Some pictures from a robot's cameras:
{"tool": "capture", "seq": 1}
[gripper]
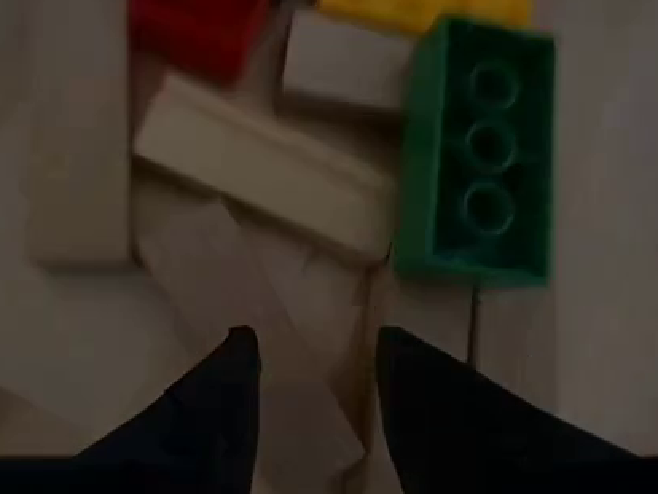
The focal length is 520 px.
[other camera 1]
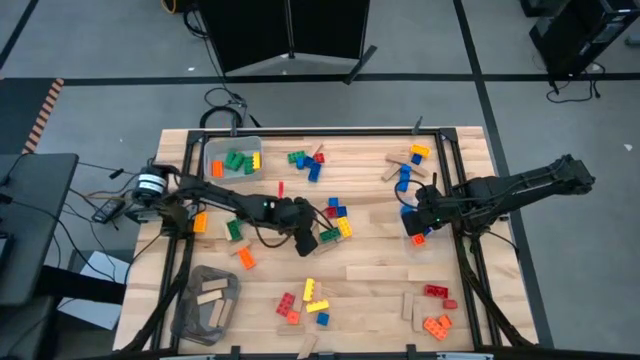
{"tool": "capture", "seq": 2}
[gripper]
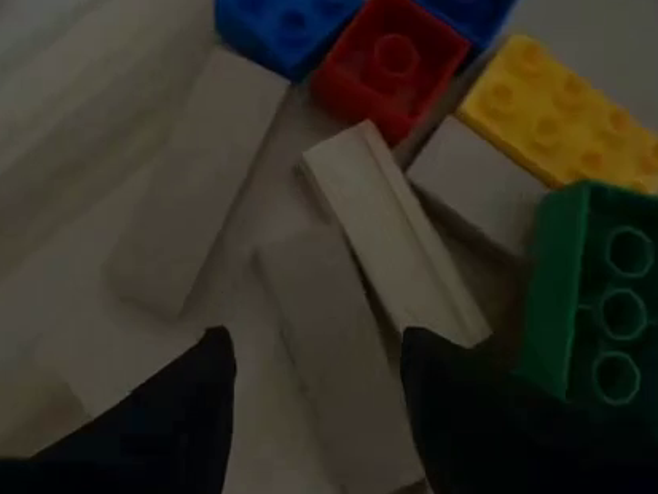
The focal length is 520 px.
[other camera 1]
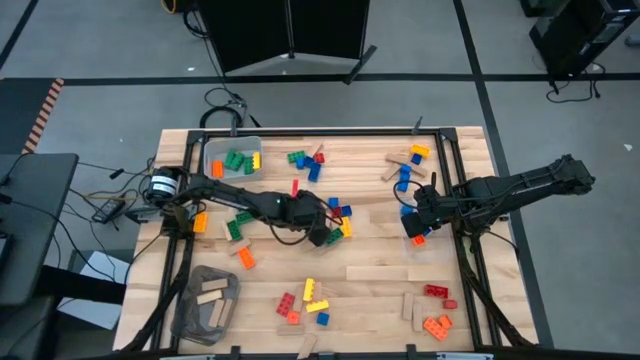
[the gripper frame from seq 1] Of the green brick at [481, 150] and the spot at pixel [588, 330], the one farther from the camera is the spot at pixel [588, 330].
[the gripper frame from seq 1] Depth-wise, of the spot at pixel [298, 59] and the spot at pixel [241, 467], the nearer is the spot at pixel [241, 467].
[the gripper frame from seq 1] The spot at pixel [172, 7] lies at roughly 13.0 cm from the camera.
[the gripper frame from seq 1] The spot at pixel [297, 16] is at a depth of 14.6 cm.
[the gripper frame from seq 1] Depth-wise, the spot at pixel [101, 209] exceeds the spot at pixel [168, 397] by 5.3 cm.
